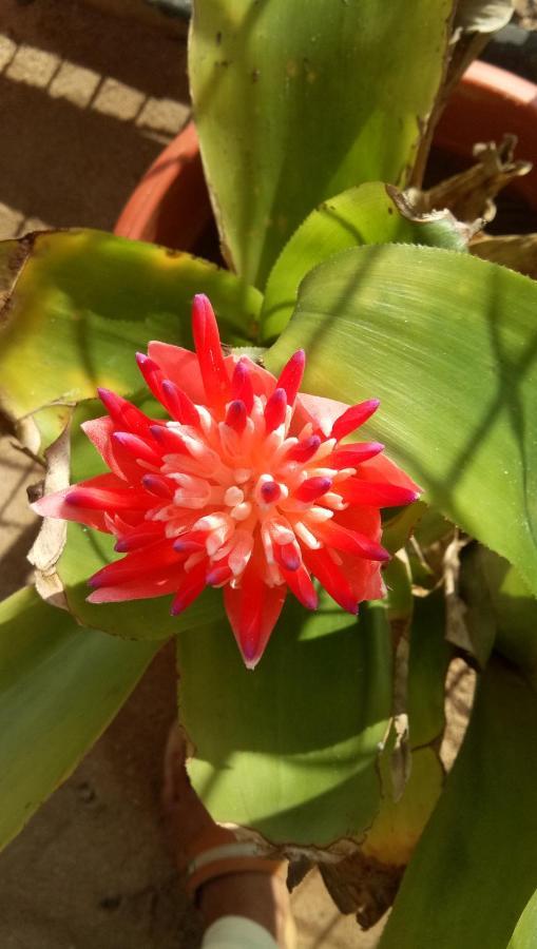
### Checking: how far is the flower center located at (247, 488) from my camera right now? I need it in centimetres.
Around 42.3 centimetres.

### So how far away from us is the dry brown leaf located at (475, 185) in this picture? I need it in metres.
It's roughly 0.605 metres from the lens.

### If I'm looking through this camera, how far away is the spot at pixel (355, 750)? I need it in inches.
The camera is 20.4 inches from the spot at pixel (355, 750).

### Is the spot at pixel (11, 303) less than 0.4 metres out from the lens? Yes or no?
no

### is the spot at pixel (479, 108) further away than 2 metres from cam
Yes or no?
no

